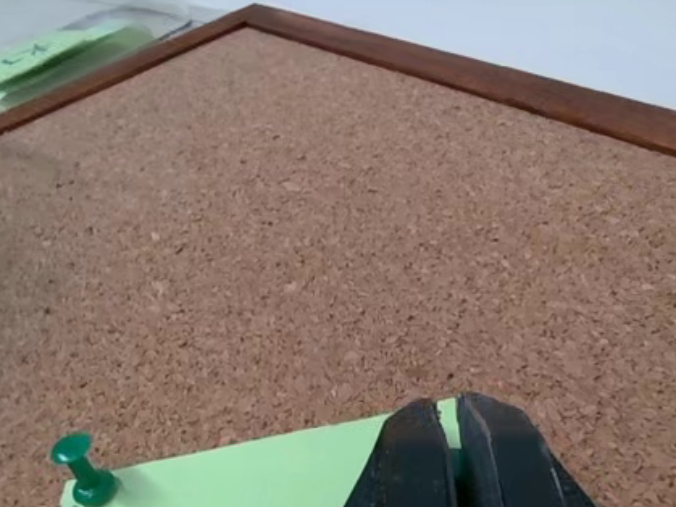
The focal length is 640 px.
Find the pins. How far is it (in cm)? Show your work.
Location: (79, 467)
Opposite edges: (63, 436), (106, 505)
Size in the image = √((106 - 63)² + (505 - 436)²) = 81 px
Physical size ≈ 1.5 cm
Depth = focal length × physical size / size in the image = 640 × 1.5 / 81 = 11.9 cm
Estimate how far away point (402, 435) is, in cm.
8.3
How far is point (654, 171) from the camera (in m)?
0.161
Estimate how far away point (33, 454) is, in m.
0.127
